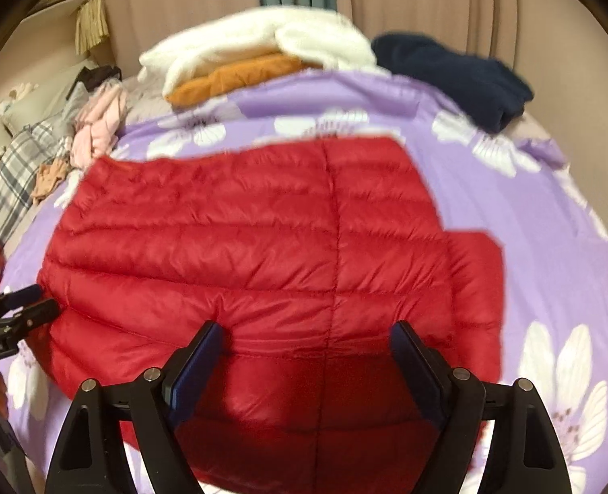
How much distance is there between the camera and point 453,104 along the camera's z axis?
313mm

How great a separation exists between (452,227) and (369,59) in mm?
403

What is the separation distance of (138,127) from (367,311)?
697mm

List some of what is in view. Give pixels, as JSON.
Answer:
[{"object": "plaid pillow", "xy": [16, 174]}]

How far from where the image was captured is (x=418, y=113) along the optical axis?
0.358 metres

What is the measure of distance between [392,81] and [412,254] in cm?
37.4

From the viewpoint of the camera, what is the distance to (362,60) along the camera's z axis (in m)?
0.383

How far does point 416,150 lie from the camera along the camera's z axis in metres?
0.312

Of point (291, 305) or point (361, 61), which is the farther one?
point (361, 61)

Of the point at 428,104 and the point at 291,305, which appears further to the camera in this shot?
the point at 428,104

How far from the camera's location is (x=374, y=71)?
348 mm

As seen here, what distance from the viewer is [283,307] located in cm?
12.1

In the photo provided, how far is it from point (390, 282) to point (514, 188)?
298 mm

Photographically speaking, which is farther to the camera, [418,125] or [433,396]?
[418,125]

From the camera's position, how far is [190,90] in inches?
15.38

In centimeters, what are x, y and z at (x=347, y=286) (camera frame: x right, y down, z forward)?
(2.2, 2.0, 12.5)

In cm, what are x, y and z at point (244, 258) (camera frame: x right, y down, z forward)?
(-3.2, 0.6, 12.9)

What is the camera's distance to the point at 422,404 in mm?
70
